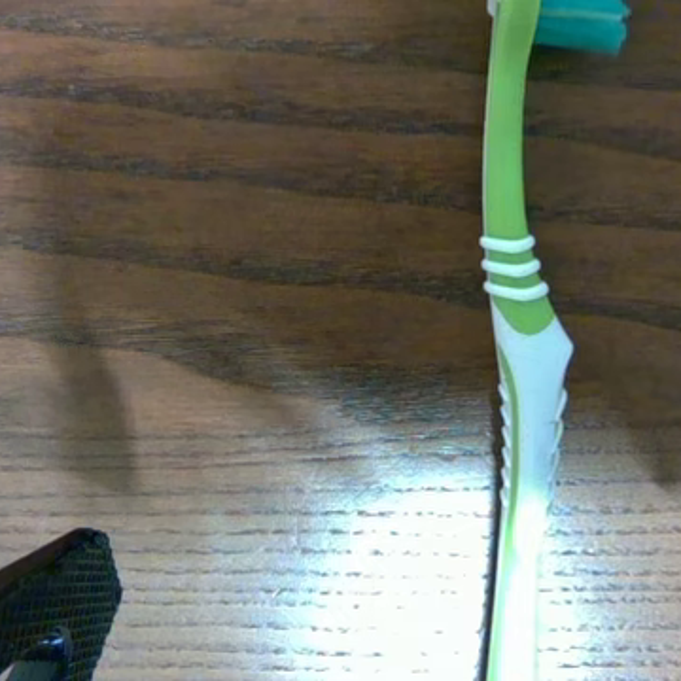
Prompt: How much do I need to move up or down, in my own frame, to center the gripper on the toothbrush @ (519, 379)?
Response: 24 millimetres up

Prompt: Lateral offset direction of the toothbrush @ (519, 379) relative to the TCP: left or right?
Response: right

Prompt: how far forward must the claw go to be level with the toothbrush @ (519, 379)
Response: about 14 millimetres

